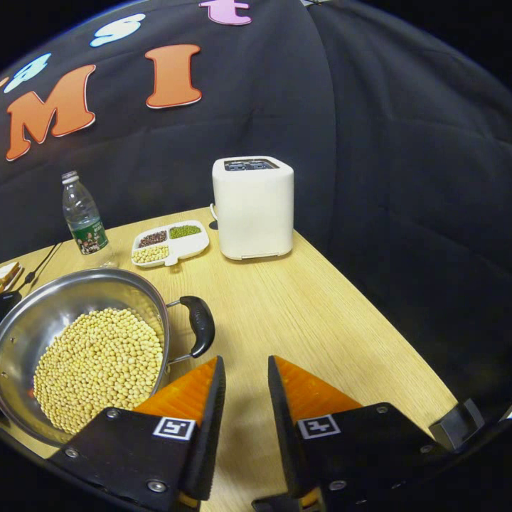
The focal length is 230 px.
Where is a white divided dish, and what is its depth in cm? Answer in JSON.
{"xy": [186, 246], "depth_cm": 41.3}
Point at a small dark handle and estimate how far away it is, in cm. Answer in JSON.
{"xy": [199, 311], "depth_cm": 18.2}
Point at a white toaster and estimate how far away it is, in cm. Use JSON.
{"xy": [252, 178], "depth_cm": 28.6}
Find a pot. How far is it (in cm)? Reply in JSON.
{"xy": [97, 289], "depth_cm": 27.1}
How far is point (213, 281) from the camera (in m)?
0.343
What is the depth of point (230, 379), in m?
0.201
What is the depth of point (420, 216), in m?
0.470
